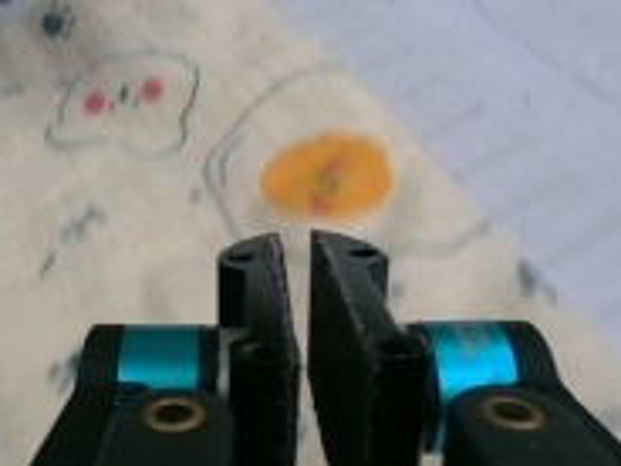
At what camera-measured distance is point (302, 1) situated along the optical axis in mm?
291

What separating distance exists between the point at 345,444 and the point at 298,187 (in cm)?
14.0

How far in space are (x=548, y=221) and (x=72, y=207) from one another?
14.2cm

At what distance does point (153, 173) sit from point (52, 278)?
48 millimetres

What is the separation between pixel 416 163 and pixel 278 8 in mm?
103

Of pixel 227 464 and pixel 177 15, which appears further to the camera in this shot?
pixel 177 15

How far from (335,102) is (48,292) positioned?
0.109m

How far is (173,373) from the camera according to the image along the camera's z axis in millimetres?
81

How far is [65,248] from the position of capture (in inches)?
8.62

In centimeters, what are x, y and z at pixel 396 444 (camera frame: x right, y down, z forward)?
(0.9, 2.2, 7.8)

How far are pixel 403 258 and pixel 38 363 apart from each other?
0.339 ft

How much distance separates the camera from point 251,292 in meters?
0.092

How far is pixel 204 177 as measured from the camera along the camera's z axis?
0.231 m

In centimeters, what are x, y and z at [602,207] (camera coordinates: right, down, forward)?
(7.7, -0.7, 20.9)

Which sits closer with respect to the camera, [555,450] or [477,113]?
[555,450]

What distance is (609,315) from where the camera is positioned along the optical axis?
187 mm

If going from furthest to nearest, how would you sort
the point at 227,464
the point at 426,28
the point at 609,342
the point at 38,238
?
the point at 426,28 → the point at 38,238 → the point at 609,342 → the point at 227,464

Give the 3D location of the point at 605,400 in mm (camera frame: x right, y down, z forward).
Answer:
(66, 38, 172)

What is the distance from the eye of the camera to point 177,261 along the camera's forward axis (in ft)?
0.690

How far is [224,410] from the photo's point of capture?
68 mm

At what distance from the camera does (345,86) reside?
0.819ft

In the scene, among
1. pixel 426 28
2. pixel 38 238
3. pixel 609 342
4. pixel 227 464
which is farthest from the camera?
pixel 426 28
